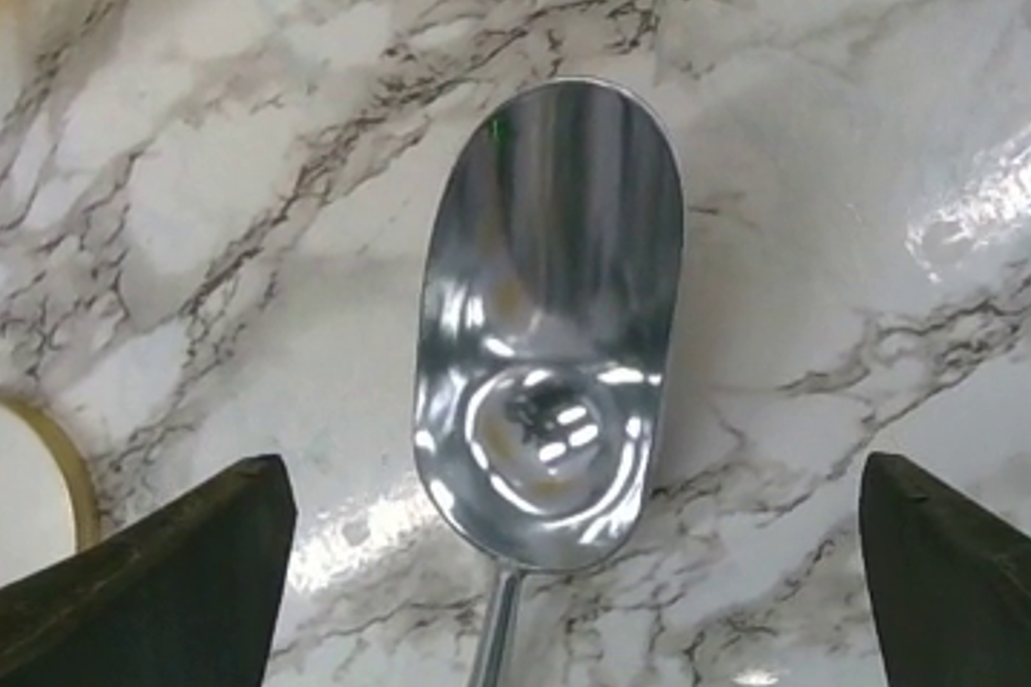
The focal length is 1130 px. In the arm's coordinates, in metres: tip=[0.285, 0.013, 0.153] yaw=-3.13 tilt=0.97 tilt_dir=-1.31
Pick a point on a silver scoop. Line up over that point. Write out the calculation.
Silver scoop: pixel (561, 219)
Spot straight below the gripper: (782, 439)
Offset right in the picture ≈ -0.034 m
Offset up in the picture ≈ 0.048 m
Picture right, in the arm's axes = (cos(yaw), sin(yaw)) = (cos(-3.13), sin(-3.13)) = (-1.000, -0.012)
Picture up, in the arm's axes = (-sin(yaw), cos(yaw)) = (0.012, -1.000)
Move = offset right × picture right + offset up × picture up = -0.034 × (-1.000, -0.012) + 0.048 × (0.012, -1.000) = (0.035, -0.048) m
Goal = tip + move = (0.285, 0.013) + (0.035, -0.048) = (0.320, -0.035) m
Distance to move = √(0.035² + (-0.048)²) = 0.059 m
Lined up to begin with (within 0.02 m)? 0.059 ≥ 0.02, so no
